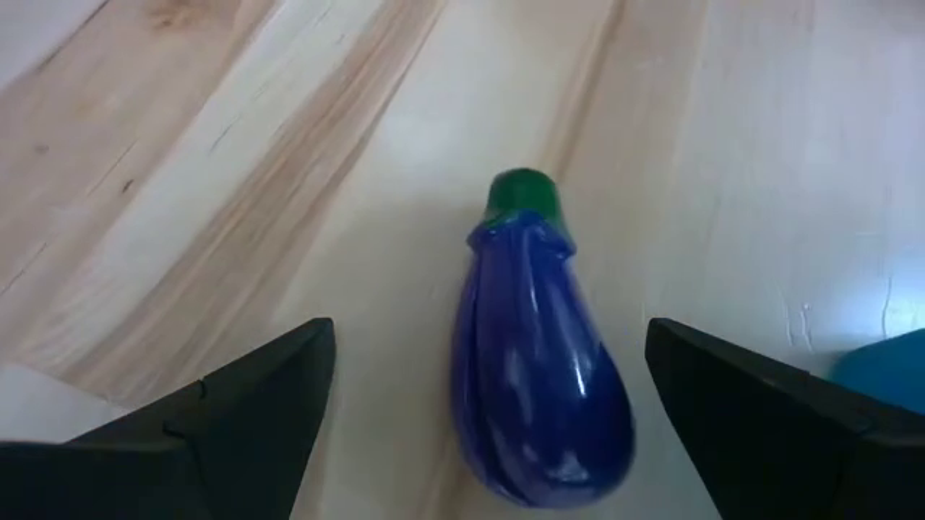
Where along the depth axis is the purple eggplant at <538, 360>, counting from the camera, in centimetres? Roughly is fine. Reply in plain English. Somewhere near 9 cm.
